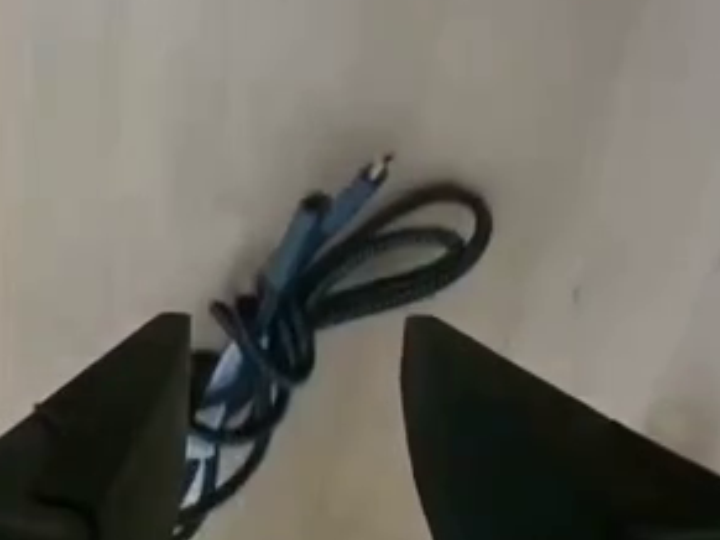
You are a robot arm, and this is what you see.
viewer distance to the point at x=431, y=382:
9.6 centimeters.
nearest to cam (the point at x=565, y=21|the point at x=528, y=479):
The point at x=528, y=479.
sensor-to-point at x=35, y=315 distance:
29.3 centimeters.
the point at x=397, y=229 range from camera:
26.1 centimeters.
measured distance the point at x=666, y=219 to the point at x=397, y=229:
7.8 centimeters.
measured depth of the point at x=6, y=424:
32.1 centimeters.
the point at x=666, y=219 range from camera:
25.2 centimeters.
